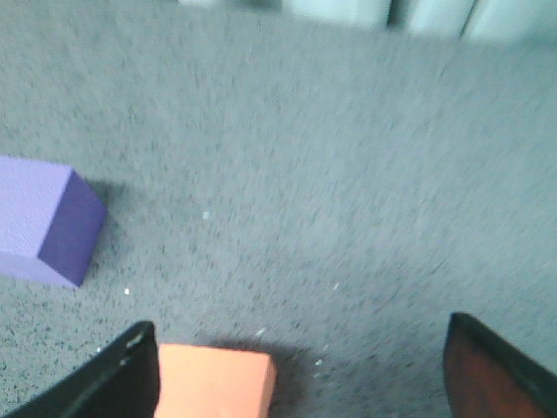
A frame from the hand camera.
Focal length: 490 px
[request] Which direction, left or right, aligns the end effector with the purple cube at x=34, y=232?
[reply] Relative to the gripper, the purple cube at x=34, y=232 is on the left.
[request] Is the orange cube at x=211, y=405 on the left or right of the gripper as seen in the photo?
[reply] With the gripper as reference, the orange cube at x=211, y=405 sits to the left.
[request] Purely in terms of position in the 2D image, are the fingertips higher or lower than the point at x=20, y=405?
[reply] In the 2D image, the fingertips appear higher than the point at x=20, y=405.
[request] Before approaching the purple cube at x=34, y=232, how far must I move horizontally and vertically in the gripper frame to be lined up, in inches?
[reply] The in-plane displacement from the gripper axis to the purple cube at x=34, y=232 amounts to 6.2 in to the left and 1.4 in down.
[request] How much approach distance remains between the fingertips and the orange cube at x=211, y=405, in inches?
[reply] Looking down the gripper's axis, the fingertips are behind the orange cube at x=211, y=405 by 4.0 in.
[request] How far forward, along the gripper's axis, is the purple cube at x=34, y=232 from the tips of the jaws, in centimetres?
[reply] To be level with the purple cube at x=34, y=232, the gripper must still advance 16.6 cm.
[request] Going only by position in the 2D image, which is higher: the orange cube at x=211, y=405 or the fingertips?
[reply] The fingertips are higher in the 2D image.
